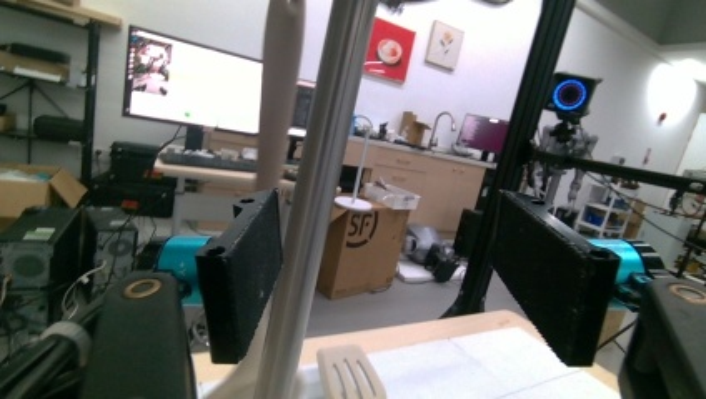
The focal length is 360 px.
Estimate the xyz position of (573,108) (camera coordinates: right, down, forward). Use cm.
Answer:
(71.6, -29.4, 116.6)

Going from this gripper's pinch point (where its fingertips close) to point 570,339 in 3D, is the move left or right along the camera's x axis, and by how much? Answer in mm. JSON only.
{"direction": "right", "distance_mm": 34}

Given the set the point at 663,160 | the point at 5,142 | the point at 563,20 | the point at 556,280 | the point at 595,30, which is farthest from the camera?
the point at 663,160

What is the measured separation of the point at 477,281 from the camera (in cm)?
150.7

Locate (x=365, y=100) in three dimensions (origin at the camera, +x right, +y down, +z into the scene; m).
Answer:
(0.112, -0.906, 3.318)

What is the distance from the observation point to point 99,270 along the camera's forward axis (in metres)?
1.423

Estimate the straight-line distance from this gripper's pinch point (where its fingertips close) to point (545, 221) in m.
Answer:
0.047

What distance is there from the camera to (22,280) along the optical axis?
119.4 centimetres

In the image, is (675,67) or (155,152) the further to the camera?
(675,67)

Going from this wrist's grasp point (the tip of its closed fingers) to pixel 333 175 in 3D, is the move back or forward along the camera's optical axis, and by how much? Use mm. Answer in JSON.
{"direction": "forward", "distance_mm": 45}

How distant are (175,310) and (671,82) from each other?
23.294 feet

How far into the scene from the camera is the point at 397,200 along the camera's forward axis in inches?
80.97

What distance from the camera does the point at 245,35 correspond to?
2715mm

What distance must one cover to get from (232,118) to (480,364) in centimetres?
145.8

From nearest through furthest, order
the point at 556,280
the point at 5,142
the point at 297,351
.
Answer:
the point at 556,280 → the point at 297,351 → the point at 5,142

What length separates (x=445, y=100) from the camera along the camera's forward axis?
12.074 feet

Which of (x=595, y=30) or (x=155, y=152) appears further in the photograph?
(x=595, y=30)

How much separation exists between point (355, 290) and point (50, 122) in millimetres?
2171

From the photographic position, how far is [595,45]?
445.0 centimetres

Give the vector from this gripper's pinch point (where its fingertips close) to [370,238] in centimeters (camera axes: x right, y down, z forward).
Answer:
(8.5, 20.8, 187.5)

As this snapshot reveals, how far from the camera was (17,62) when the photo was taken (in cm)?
212.6

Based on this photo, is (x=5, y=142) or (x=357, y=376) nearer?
(x=357, y=376)

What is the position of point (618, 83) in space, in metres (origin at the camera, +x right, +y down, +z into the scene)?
(3.554, -1.547, 4.802)

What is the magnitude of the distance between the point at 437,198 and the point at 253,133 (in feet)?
7.097

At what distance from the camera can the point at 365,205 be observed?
1939 mm

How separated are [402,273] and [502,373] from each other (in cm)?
187.7

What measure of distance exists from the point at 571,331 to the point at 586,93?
1327mm
